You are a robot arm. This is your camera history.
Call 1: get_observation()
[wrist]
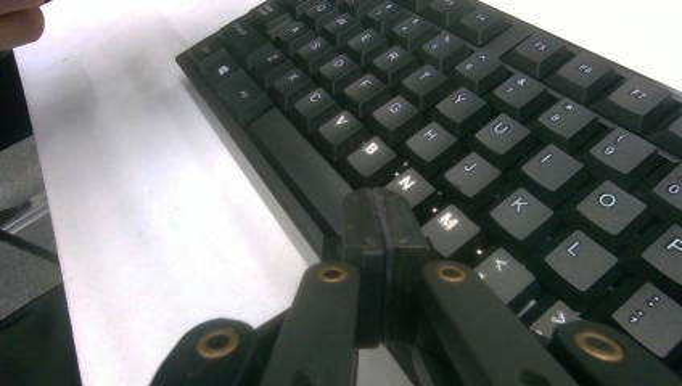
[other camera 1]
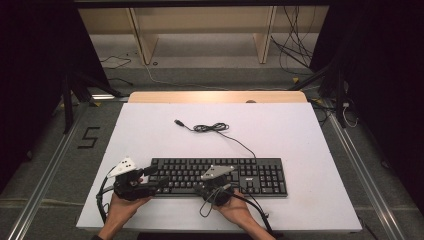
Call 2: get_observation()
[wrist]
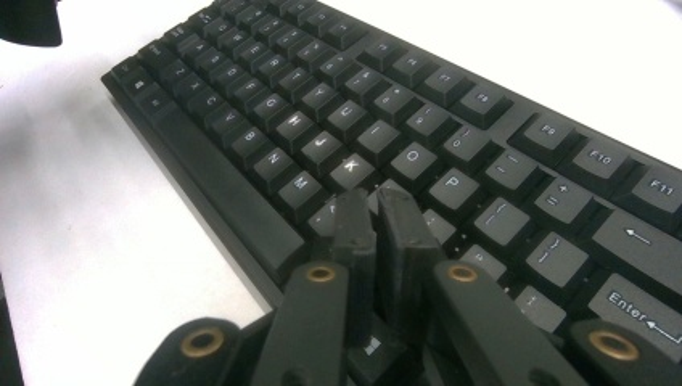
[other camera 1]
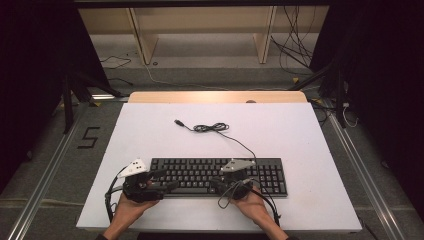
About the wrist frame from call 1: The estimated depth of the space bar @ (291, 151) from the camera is 13.5 centimetres.
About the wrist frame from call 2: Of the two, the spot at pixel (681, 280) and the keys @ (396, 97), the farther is the keys @ (396, 97).
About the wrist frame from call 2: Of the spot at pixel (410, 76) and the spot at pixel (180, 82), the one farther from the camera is the spot at pixel (180, 82).
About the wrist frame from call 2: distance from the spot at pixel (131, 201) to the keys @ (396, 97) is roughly 14.0 centimetres
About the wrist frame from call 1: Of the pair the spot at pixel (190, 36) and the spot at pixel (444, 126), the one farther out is the spot at pixel (190, 36).
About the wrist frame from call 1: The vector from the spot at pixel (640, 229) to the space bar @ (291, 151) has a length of 11.2 centimetres.
